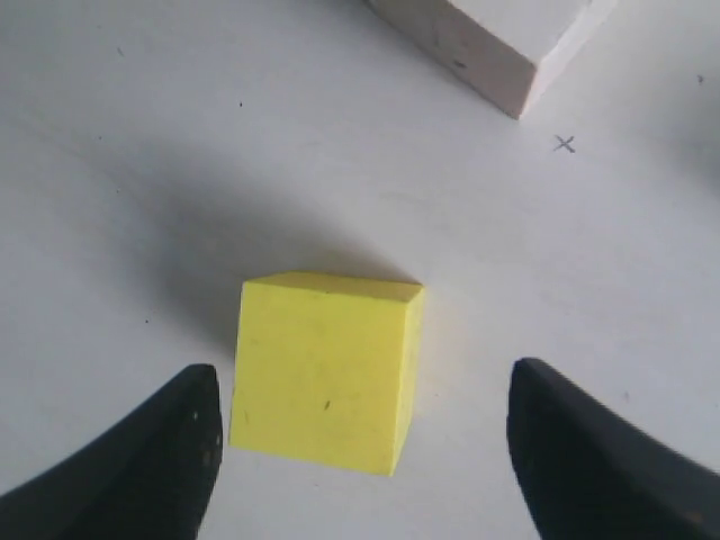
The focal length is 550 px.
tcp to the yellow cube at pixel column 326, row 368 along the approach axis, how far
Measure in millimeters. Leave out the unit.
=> 63
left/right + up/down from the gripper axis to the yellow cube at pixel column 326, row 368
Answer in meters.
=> 0.012 left, 0.032 down
